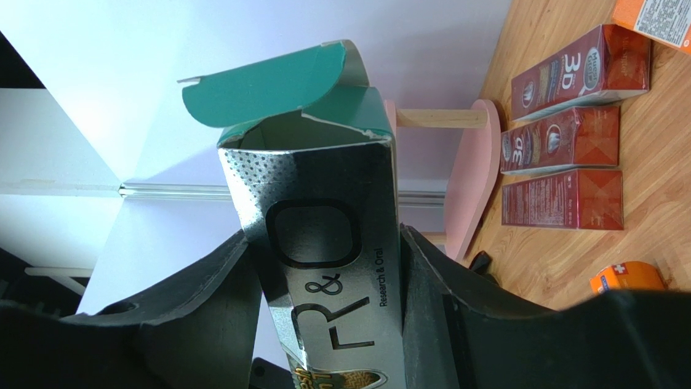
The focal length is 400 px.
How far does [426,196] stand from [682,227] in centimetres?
78.7

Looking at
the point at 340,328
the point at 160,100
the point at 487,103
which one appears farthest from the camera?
the point at 160,100

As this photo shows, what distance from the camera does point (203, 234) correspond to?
107.4cm

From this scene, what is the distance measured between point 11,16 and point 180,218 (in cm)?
58.6

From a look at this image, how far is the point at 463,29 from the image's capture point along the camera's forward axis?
2.255ft

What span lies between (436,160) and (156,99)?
2.193ft

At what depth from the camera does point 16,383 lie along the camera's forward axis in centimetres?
4.0

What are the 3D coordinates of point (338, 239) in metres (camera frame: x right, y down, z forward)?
(-0.002, 0.013, 0.116)

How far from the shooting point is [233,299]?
0.352 ft

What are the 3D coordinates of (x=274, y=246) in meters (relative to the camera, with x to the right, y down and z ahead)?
(-0.021, 0.016, 0.119)

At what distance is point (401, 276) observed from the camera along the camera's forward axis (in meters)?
0.12

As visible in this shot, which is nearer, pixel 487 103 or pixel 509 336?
pixel 509 336

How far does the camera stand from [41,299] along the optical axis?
215.4 cm

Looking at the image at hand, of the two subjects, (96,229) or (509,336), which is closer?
(509,336)

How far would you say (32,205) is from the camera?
1.46 m

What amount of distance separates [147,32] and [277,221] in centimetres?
76.2

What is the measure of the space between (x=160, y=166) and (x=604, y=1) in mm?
1021

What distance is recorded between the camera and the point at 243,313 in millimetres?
118

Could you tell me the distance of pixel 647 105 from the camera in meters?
0.34

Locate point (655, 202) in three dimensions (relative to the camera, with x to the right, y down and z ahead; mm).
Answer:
(249, 6, 328)

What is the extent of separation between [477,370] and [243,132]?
0.08 m

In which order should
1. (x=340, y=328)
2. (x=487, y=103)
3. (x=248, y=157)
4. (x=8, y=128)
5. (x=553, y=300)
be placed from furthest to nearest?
(x=8, y=128) → (x=487, y=103) → (x=553, y=300) → (x=340, y=328) → (x=248, y=157)
